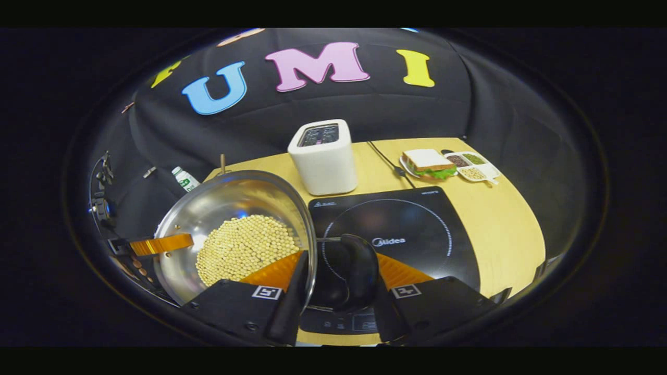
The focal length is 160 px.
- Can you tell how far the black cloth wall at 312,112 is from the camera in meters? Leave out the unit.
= 0.543
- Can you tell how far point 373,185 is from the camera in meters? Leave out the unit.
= 0.365
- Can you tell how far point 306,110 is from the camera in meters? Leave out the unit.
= 0.533
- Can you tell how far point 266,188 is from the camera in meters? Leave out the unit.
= 0.192
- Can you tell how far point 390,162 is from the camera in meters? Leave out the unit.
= 0.412
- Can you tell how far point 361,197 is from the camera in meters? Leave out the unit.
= 0.290
